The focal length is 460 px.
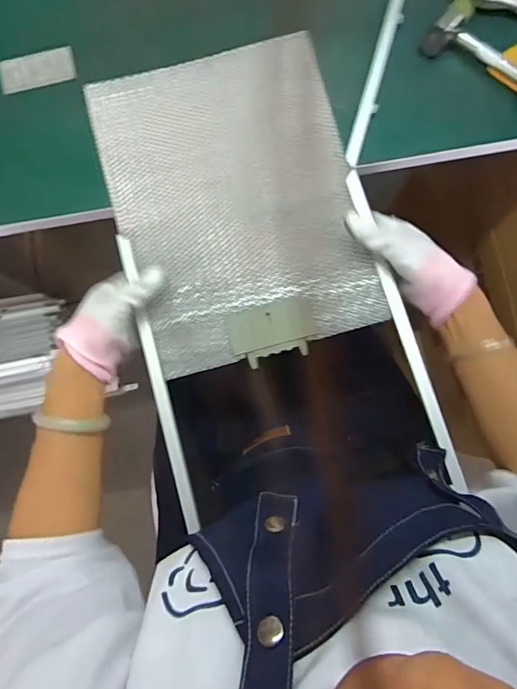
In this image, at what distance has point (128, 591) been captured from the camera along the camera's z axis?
0.361 m

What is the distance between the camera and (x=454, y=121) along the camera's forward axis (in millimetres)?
545

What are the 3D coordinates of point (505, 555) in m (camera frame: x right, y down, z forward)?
(0.153, 0.131, 0.286)

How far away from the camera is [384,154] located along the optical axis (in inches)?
23.91

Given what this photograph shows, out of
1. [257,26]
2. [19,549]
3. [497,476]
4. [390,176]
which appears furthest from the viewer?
[390,176]

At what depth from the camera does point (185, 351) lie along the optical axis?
1.497 ft

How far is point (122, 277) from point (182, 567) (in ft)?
0.933

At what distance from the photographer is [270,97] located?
49.0 cm

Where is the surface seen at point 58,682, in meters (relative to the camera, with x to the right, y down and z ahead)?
(-0.117, 0.197, 0.268)

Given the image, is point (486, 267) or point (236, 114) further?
point (486, 267)

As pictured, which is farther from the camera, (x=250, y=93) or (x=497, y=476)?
(x=250, y=93)

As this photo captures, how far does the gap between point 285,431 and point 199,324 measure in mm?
163

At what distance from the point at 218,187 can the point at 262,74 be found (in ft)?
0.428

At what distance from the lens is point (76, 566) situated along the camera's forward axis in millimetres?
380

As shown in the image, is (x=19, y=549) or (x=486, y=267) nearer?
(x=19, y=549)

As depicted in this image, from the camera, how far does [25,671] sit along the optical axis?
0.921 feet

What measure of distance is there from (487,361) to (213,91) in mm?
398

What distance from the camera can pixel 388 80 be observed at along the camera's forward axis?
541 millimetres

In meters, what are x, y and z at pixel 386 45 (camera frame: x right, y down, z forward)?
(0.138, -0.321, 0.494)

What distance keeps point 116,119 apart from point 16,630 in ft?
1.536

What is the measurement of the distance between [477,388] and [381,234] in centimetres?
17.3

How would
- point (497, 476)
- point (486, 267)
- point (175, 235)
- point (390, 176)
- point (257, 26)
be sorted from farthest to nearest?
point (390, 176) > point (486, 267) > point (257, 26) > point (175, 235) > point (497, 476)

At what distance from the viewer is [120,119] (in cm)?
49.0
